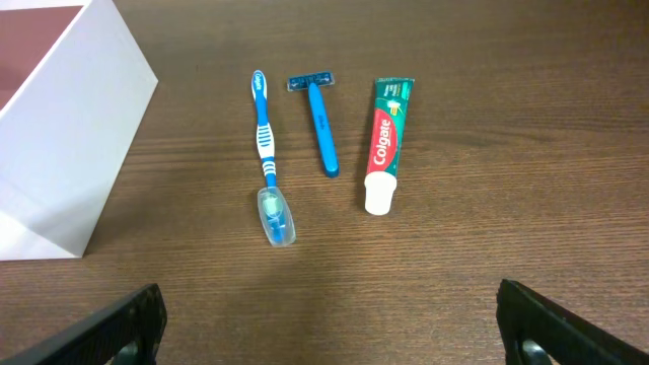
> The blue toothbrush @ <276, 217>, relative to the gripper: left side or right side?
left
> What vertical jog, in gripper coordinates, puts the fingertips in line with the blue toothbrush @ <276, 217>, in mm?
down by 35 millimetres
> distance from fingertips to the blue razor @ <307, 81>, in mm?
243 millimetres
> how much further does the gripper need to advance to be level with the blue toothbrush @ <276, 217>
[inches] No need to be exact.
4 inches
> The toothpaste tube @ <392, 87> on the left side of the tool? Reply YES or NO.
NO
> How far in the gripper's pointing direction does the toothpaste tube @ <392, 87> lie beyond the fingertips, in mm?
220 millimetres
